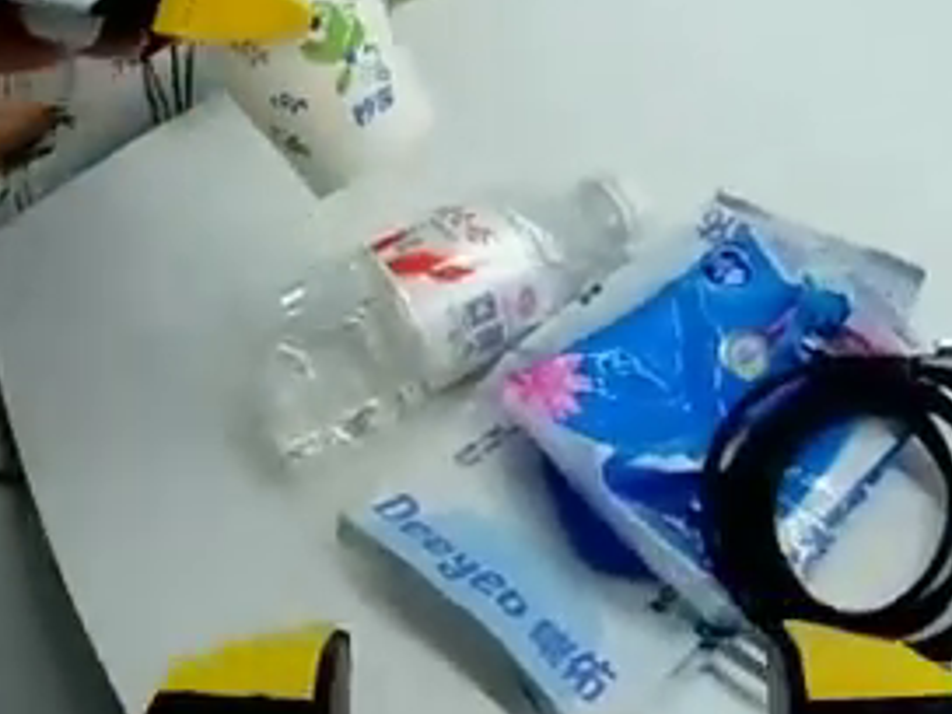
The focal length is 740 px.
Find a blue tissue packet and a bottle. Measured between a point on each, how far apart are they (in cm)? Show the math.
Blue tissue packet: pixel (624, 386), depth ≈ 25.0 cm
Bottle: pixel (407, 316), depth ≈ 24.8 cm
Offset across the image ≈ 7.7 cm
Depth offset = 25.0 - 24.8 = 0.2 cm
Distance = sqrt(offset across the image^2 + depth offset^2) = sqrt(7.7^2 + 0.2^2) = 7.7 cm
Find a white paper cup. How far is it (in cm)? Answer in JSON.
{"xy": [337, 96], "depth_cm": 21.9}
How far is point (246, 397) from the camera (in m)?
0.295
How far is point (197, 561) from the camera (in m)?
0.237
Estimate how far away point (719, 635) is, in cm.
19.3
